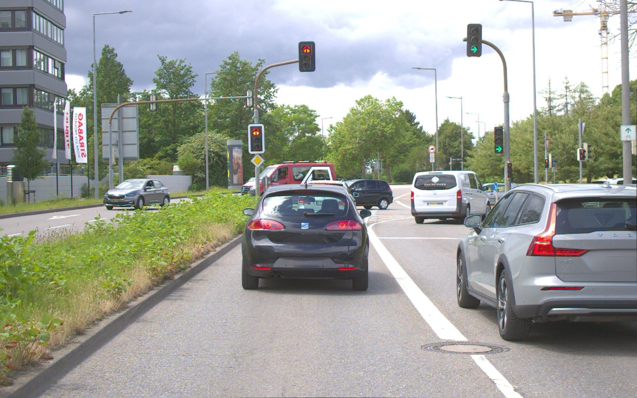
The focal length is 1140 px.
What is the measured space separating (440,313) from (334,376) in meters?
4.47

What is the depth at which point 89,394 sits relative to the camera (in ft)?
26.4

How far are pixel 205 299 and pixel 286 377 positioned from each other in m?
5.69

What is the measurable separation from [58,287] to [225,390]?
353 cm

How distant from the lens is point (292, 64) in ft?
145

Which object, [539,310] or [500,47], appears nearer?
[539,310]

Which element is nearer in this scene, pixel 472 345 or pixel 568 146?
pixel 472 345

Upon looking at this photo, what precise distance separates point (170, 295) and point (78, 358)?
5.00 m

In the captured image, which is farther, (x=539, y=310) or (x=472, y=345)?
(x=472, y=345)

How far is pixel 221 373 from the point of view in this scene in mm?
8879

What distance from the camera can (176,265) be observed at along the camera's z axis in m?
14.9

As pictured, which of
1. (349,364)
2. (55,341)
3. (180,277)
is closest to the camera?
(55,341)

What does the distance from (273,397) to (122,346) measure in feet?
8.98

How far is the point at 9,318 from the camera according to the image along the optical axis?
7935mm

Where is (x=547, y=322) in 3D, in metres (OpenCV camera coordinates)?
(1.96, 1.08, 9.67)

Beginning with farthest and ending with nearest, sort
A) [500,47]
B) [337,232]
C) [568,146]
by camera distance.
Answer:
[568,146] > [500,47] > [337,232]

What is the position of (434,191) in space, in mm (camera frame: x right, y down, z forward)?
(4046, -132, 38986)

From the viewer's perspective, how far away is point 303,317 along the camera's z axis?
41.3 feet

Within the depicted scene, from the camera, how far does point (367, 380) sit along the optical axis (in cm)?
881

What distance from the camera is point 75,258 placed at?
14.1m

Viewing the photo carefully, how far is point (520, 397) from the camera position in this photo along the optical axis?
26.6 feet

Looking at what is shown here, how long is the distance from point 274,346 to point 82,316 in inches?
69.3

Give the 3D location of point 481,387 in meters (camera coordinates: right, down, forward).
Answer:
(1.23, 1.43, 8.49)
